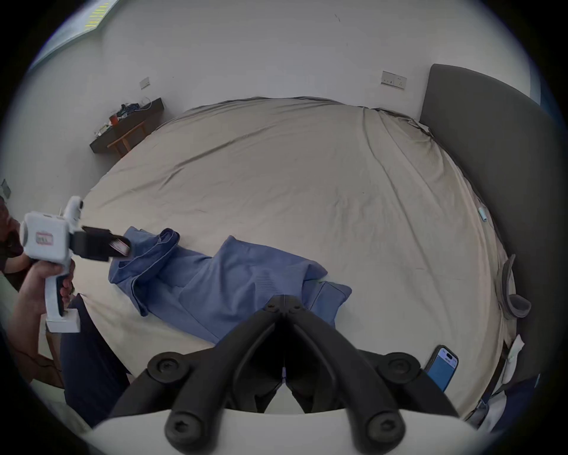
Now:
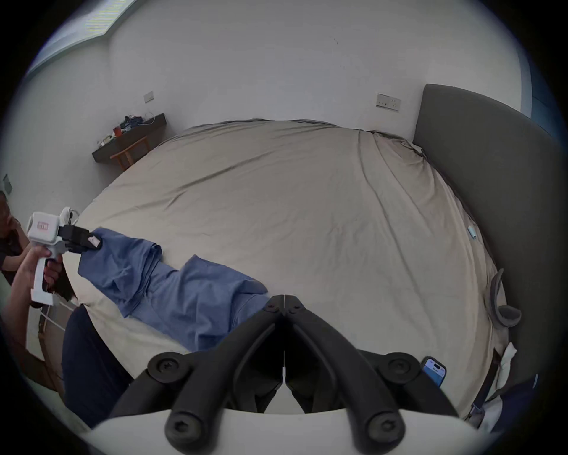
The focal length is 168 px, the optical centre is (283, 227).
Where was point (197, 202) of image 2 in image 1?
[194, 179]
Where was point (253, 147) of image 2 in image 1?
[253, 123]
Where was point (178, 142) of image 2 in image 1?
[176, 124]
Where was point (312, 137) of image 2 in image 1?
[315, 113]
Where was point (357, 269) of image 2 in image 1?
[365, 245]
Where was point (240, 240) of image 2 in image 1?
[237, 215]
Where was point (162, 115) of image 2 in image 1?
[159, 100]
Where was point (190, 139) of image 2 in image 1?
[188, 120]
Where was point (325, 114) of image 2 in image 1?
[328, 91]
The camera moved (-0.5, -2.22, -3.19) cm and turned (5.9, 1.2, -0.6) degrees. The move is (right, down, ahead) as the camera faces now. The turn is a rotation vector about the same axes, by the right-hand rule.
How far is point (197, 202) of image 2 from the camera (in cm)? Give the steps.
In image 1: (194, 179)
Lens distortion: too large to triangulate
Depth ≈ 47.2 cm
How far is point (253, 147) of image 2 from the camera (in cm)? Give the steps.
In image 1: (253, 123)
Lens distortion: too large to triangulate
Depth ≈ 73.6 cm
